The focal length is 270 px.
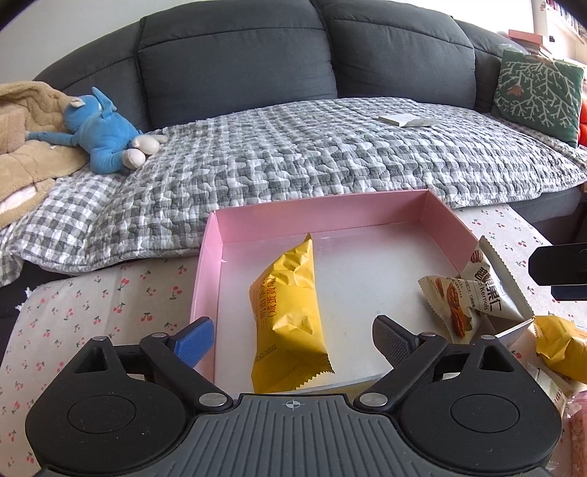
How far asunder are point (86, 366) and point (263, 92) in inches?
29.58

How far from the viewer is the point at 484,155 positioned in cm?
35.2

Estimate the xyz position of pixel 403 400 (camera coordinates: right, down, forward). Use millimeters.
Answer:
(29, 39, 61)

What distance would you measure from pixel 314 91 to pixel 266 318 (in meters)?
0.730

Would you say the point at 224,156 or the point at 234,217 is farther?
the point at 224,156

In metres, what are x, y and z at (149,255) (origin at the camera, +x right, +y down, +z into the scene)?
(-0.164, 0.001, 0.281)

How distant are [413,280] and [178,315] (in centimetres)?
22.8

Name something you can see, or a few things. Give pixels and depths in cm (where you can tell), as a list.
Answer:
- green cushion (536, 95)
- yellow snack packet (290, 319): 15.9 cm
- blue plush toy (103, 136): 45.2 cm
- checked quilt (312, 154): 34.6 cm
- pink box (211, 257): 24.9 cm
- beige blanket (26, 139)

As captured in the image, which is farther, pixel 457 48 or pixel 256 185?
pixel 457 48

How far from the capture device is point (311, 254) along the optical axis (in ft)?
0.676

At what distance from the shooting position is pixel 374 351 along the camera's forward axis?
0.644ft

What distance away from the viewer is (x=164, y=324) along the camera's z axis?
23.4 cm

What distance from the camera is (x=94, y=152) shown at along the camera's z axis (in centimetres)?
45.1

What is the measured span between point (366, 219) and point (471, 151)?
246mm

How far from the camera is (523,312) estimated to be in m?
0.147

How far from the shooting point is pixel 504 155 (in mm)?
362

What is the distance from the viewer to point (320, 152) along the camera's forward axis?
13.69 inches

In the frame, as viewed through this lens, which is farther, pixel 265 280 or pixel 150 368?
pixel 265 280
